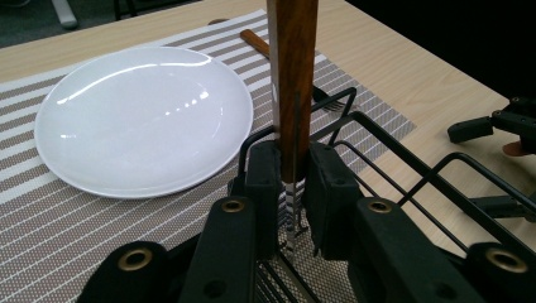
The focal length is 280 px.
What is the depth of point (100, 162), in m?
0.24
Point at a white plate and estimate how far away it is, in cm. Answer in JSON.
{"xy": [143, 120], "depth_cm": 27.7}
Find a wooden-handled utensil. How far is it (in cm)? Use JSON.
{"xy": [291, 82], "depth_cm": 8.1}
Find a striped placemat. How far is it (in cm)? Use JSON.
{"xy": [51, 232], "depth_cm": 20.9}
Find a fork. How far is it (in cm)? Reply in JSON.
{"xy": [258, 43], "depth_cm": 37.0}
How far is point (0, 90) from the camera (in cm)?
28.5
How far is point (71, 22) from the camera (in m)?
1.32
